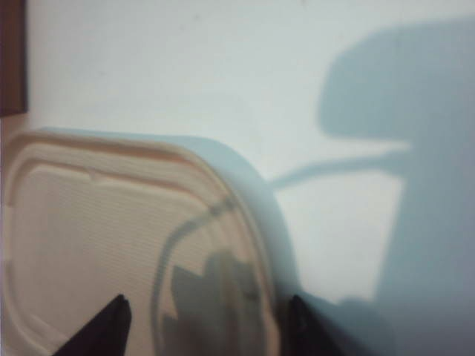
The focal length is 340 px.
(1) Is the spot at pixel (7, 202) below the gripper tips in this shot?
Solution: No.
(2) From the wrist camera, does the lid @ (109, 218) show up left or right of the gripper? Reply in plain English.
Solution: Confirmed: left.
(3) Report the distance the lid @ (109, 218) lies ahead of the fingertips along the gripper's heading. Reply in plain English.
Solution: 59 millimeters.
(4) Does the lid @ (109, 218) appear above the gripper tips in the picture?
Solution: Yes.
